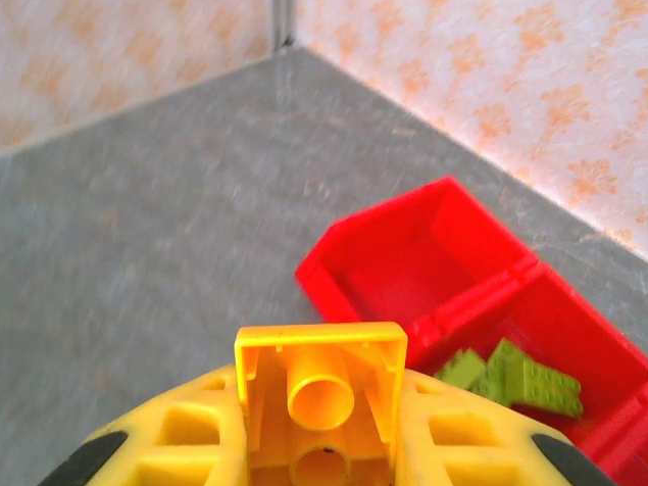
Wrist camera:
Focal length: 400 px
Determine the distance from the small orange-yellow plastic brick @ x=321, y=371 to the spot at x=406, y=409. [cm]
Answer:
1.7 cm
how far is the spot at x=301, y=221 from the spot at x=417, y=447 in real life
[cm]
Answer:
39.9 cm
Depth of the small orange-yellow plastic brick @ x=321, y=371 from the viewer (cm)?
Answer:
7.2 cm
Check if the spot at x=417, y=447 is closer to camera than the spot at x=627, y=104.
Answer:
yep
Please tell me the depth of the spot at x=560, y=80 as seen from the camera. [cm]
Answer:
45.3 cm
is the spot at x=383, y=74 further away than 120 cm from cam
Answer:
nope
Check which of the spot at x=263, y=51 and the spot at x=406, y=409 is farther from the camera.
Answer:
the spot at x=263, y=51
